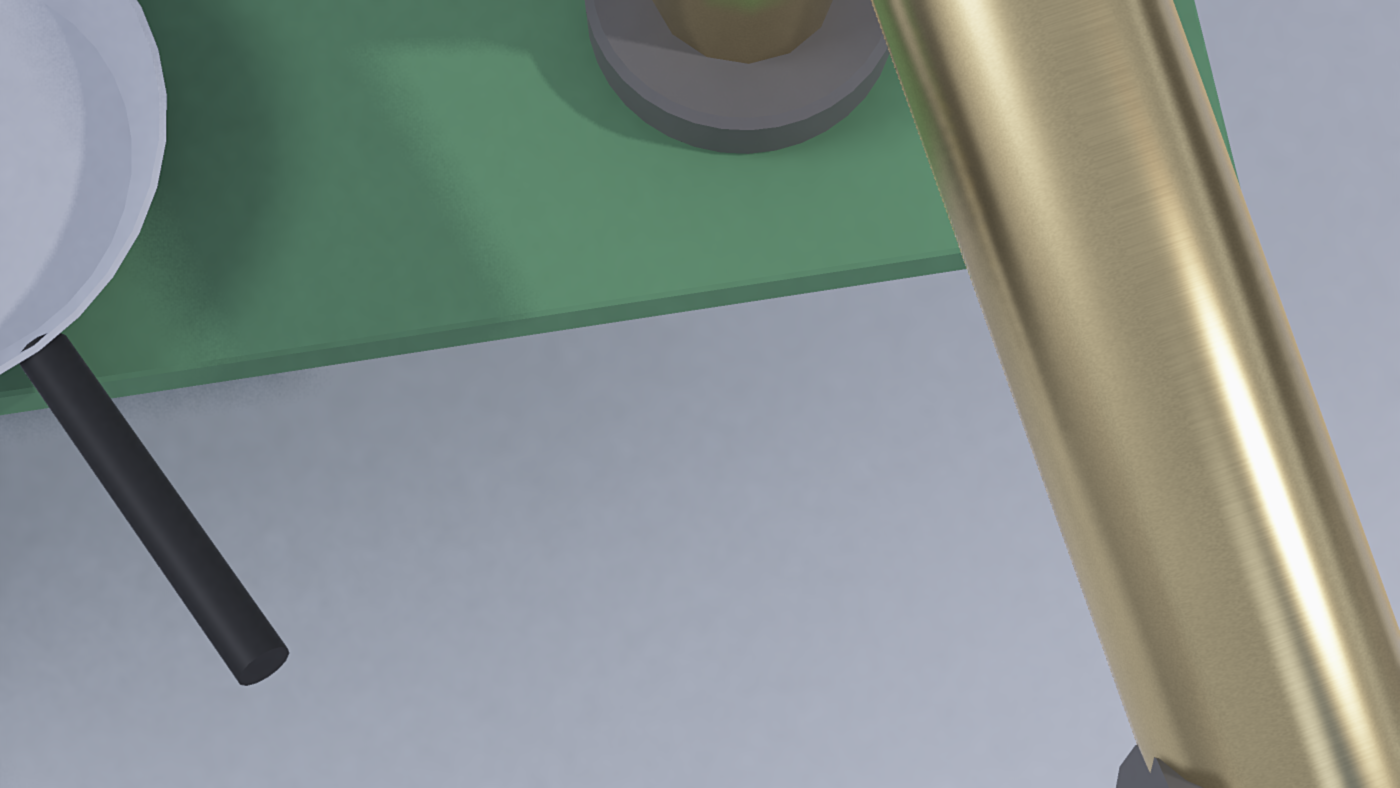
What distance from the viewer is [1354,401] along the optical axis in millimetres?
1570

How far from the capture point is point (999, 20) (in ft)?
1.616

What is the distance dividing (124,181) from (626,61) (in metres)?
0.227

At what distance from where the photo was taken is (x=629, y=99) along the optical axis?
2.575ft

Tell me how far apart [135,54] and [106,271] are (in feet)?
0.333

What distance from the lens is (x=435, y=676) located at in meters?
1.509

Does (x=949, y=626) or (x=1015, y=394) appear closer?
(x=1015, y=394)

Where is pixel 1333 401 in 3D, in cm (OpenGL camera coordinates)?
(55.5, -0.7, -157.0)

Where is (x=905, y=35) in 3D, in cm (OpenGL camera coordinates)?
(5.9, 10.3, -51.5)

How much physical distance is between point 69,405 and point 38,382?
2.0 cm

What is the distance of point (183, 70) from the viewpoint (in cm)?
80.4

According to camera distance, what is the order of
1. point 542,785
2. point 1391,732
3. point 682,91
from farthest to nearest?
point 542,785, point 682,91, point 1391,732

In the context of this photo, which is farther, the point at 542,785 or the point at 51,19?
the point at 542,785

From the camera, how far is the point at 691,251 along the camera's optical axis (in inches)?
30.86

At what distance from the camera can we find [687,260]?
78.3 cm

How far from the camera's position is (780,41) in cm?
75.4

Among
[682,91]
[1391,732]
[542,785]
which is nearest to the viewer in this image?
[1391,732]

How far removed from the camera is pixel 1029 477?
61.12 inches

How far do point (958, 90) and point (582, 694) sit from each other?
1.072 m

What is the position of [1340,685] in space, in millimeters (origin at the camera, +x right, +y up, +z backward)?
(174, -79, -487)

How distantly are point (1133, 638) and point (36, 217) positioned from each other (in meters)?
0.517

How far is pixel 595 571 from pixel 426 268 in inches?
30.65
